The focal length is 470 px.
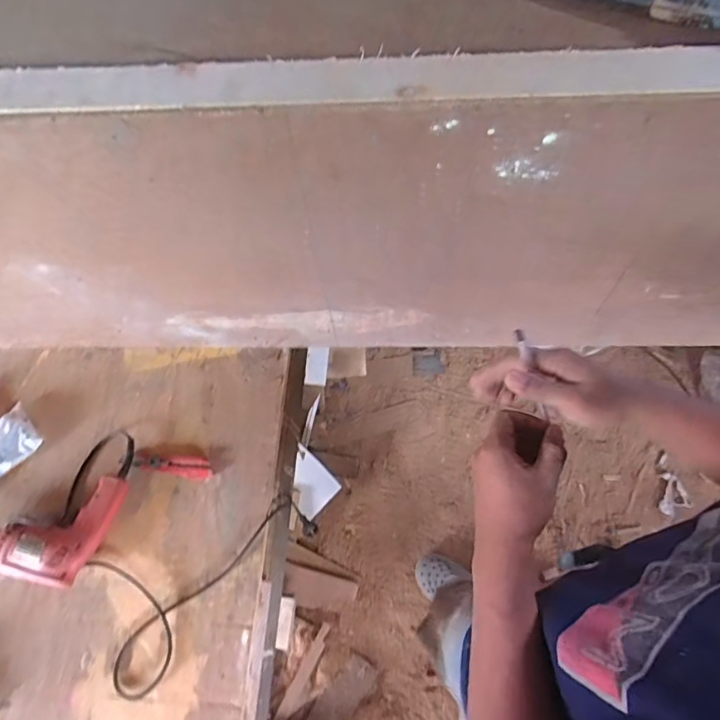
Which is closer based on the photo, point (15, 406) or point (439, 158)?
point (439, 158)

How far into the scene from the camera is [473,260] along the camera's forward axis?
0.65 meters

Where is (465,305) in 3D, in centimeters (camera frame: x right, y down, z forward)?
(17.1, -8.8, 75.5)

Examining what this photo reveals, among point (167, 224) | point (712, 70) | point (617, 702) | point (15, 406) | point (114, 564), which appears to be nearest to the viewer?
point (617, 702)

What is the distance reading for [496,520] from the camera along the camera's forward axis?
434mm

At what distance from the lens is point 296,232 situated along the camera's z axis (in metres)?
0.62

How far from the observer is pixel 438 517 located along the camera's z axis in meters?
1.52

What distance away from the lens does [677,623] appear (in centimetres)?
26.0

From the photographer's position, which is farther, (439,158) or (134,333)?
(134,333)

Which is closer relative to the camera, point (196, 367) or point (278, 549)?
point (278, 549)

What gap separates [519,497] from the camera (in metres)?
0.43

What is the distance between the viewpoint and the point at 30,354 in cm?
94.6

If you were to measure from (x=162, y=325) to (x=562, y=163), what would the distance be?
2.251 feet

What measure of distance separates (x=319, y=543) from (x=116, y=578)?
814 mm

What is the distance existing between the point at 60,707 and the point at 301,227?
0.74 metres

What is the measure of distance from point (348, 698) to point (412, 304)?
1.16m

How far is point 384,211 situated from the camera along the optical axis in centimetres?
57.7

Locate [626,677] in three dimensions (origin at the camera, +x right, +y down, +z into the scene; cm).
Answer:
(14.8, 17.6, 25.8)

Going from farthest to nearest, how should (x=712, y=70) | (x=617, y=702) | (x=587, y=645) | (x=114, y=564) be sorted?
1. (x=114, y=564)
2. (x=712, y=70)
3. (x=587, y=645)
4. (x=617, y=702)

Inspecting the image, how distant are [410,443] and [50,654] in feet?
3.75

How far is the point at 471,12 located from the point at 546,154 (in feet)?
0.64

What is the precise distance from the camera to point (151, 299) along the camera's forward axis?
776mm

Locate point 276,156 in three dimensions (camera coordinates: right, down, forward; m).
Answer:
(-0.091, -0.224, 0.517)
